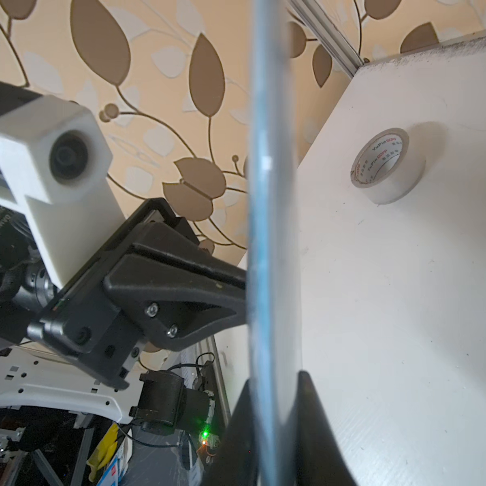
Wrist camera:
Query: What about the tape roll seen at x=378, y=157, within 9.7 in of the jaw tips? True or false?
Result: false
